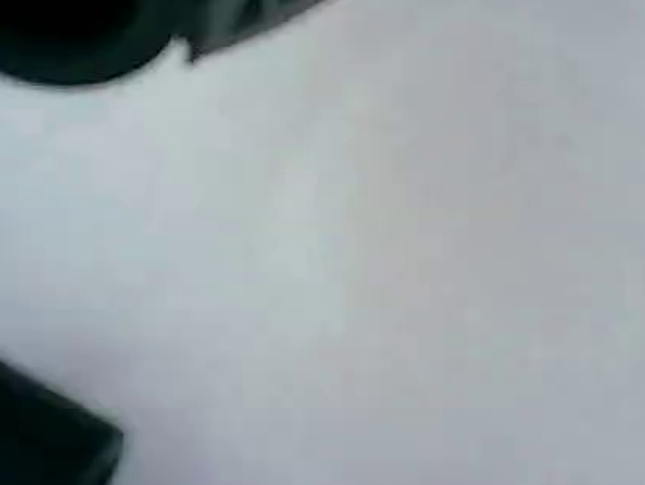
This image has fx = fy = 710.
1. Measure point (385, 36) to point (586, 30), straight line.
A: 46 mm B: 86 mm
A
2. Range to point (586, 30)?
A: 161 mm B: 641 mm C: 80 mm D: 321 mm
A
3. So how far is point (388, 55) from point (418, 41)?
8 mm
4. Does point (377, 70) fall at a range of less than 260 mm from the camera?
A: No B: Yes
B
